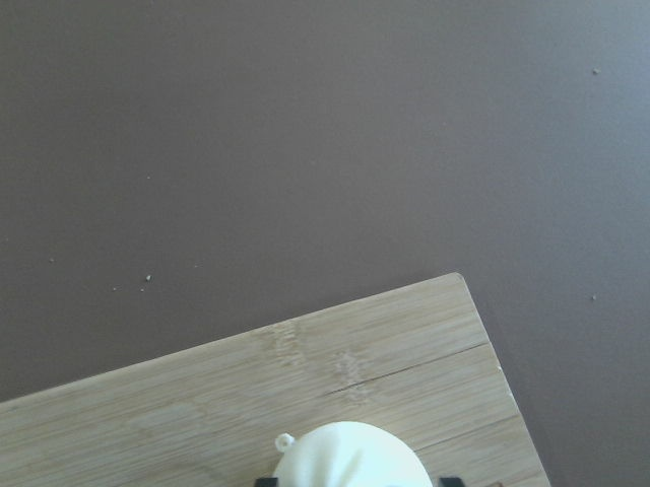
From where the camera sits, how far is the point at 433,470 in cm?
18.5

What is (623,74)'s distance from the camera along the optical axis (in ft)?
0.94

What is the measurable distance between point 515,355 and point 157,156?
200 mm

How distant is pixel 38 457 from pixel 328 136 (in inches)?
7.58

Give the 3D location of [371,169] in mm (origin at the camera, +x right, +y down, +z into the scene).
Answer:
(24, -40, 248)

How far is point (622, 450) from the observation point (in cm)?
21.0

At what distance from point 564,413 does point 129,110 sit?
260 mm

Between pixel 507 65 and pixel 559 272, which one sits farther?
pixel 507 65

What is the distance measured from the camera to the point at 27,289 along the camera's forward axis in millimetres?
212

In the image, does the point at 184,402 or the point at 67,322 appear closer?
the point at 184,402

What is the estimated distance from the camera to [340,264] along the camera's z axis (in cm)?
22.9

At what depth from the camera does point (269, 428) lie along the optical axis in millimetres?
185

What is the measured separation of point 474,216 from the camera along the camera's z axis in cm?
24.4

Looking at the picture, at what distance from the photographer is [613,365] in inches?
8.79

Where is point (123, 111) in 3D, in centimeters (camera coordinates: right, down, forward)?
(-10.6, -7.1, 24.7)

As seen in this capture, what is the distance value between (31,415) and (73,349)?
31 millimetres

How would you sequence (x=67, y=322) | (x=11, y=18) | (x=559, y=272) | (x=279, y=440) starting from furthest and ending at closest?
(x=11, y=18) > (x=559, y=272) > (x=67, y=322) > (x=279, y=440)

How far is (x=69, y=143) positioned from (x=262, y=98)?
0.331ft

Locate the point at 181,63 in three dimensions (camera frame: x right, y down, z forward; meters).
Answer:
(-0.080, -0.101, 0.261)

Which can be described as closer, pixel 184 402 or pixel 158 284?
pixel 184 402

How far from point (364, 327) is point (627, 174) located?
7.02 inches

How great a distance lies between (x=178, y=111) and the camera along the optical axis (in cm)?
25.0

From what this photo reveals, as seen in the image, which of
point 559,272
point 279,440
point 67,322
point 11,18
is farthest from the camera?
point 11,18
